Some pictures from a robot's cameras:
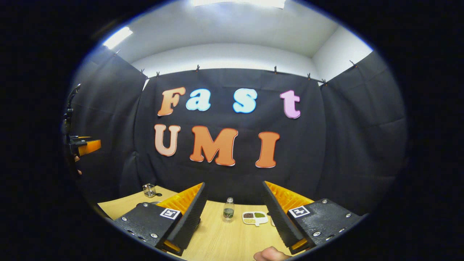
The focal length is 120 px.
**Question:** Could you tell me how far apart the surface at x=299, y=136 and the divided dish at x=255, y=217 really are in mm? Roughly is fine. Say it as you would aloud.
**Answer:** six hundred twenty-nine millimetres

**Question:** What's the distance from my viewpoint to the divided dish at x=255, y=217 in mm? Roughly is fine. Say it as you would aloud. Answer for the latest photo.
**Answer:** four hundred seventy millimetres

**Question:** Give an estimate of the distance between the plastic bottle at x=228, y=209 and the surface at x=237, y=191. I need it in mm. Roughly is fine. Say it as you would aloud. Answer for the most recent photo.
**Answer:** two hundred ninety-five millimetres

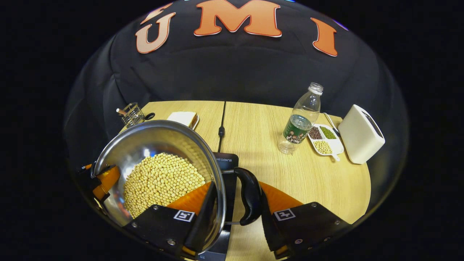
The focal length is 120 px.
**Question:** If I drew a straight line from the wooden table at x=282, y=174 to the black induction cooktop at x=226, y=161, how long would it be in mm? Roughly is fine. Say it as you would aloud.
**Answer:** one hundred thirty-five millimetres

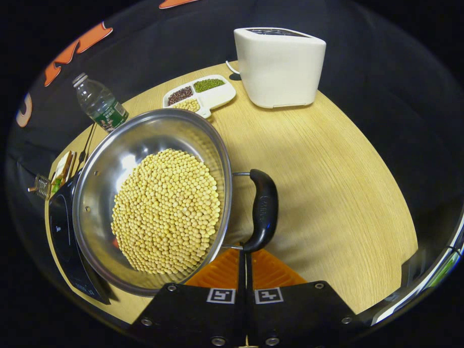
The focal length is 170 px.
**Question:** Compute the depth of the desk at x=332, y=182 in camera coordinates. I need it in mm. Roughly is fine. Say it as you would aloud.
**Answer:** one hundred sixty-one millimetres

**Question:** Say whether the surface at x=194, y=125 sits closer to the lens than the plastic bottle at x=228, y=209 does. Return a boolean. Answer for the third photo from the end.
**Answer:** false

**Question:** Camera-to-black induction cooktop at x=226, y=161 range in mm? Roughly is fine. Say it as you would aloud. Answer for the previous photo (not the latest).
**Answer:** one hundred ninety-four millimetres

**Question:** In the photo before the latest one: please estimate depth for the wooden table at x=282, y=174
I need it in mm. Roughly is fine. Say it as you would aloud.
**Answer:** two hundred twenty-six millimetres

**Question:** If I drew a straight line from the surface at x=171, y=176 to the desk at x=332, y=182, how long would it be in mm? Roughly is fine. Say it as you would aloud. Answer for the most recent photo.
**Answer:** one hundred ninety-nine millimetres

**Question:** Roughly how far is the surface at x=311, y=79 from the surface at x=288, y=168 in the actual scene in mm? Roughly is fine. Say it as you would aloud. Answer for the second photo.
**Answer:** four hundred forty millimetres

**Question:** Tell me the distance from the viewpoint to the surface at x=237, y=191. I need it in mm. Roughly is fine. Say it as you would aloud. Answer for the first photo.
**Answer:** seven hundred thirty-six millimetres

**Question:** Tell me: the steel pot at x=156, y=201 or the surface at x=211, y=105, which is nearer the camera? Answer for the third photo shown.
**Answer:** the steel pot at x=156, y=201

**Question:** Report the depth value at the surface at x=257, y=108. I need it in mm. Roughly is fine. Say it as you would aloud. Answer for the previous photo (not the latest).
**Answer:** four hundred nineteen millimetres

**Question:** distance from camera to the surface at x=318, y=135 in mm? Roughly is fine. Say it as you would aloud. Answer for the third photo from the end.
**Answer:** six hundred fifty-three millimetres

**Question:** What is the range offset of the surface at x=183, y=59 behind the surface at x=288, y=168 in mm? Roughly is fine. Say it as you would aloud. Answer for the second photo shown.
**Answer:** one hundred twenty millimetres

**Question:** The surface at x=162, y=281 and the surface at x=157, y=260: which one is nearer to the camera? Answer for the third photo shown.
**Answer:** the surface at x=162, y=281

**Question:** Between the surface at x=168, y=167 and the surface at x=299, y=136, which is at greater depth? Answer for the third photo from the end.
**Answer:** the surface at x=168, y=167

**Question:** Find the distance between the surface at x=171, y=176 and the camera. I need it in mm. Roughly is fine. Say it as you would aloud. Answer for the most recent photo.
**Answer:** two hundred millimetres

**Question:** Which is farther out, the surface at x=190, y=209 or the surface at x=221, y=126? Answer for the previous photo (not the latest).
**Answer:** the surface at x=221, y=126

